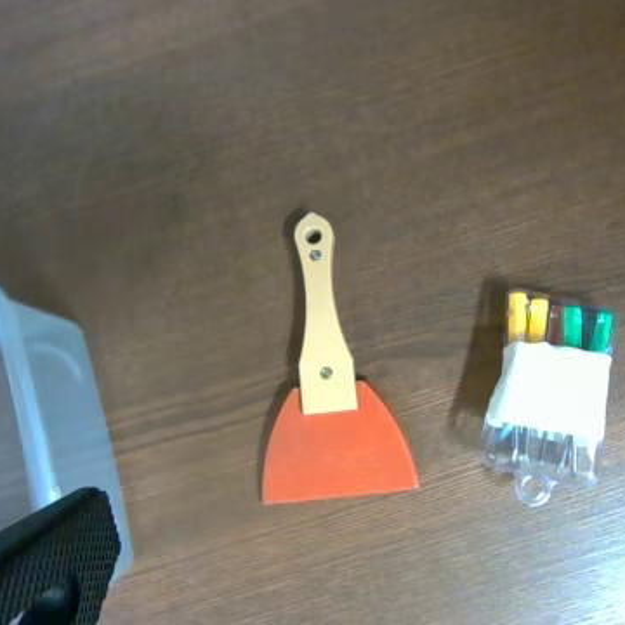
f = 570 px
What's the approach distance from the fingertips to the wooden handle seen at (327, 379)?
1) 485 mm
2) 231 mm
2
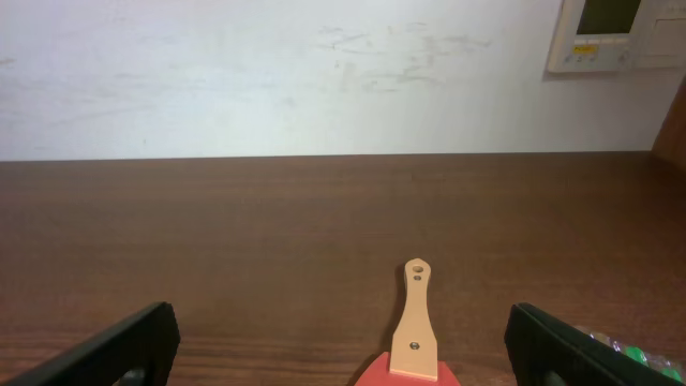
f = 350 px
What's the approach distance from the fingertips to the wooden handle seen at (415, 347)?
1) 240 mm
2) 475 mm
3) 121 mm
3
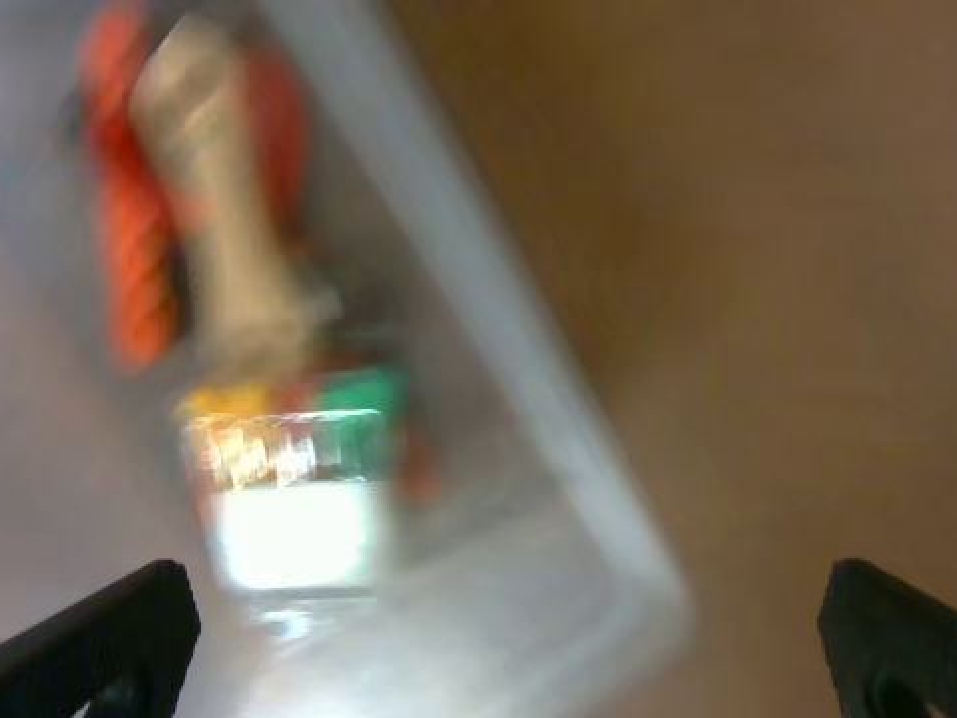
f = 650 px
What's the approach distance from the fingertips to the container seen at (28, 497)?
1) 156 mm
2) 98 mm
1
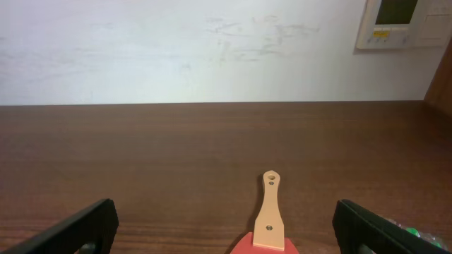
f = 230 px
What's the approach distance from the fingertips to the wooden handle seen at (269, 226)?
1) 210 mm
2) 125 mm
2
